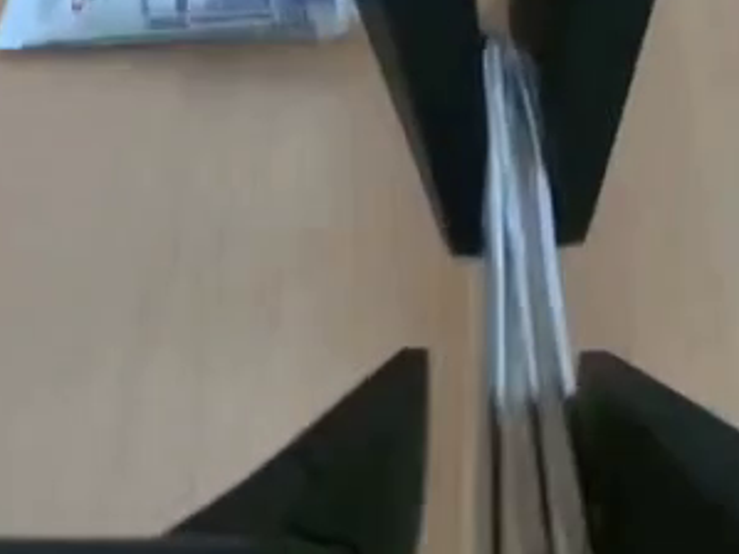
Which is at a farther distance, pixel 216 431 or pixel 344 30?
pixel 344 30

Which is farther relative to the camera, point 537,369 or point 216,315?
point 216,315

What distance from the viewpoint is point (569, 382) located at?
10.4cm

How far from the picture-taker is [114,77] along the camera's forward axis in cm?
18.8

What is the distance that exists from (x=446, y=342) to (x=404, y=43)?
0.09m

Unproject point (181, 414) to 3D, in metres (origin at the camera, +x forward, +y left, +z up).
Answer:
(0.161, 0.036, -0.026)

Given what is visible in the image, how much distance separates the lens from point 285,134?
0.18m

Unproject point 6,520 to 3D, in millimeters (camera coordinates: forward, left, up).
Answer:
(155, 66, -44)

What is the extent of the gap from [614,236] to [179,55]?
10.8cm

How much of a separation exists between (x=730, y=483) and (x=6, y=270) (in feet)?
0.49

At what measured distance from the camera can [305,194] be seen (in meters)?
0.18

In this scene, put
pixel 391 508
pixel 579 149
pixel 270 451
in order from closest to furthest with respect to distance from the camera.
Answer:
pixel 391 508 < pixel 579 149 < pixel 270 451

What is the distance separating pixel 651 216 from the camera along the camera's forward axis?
0.17 meters

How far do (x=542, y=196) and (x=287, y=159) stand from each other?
93mm

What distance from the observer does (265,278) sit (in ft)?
0.56

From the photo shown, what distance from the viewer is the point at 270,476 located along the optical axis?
0.231 ft

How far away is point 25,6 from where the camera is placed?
0.621 feet

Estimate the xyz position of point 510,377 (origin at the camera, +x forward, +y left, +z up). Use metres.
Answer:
(0.104, -0.018, -0.013)

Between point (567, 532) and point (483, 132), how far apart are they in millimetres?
51

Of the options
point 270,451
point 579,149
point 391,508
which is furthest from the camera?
point 270,451

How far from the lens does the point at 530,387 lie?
0.10 m

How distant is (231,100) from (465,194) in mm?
103

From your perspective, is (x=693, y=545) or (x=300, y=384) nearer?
(x=693, y=545)
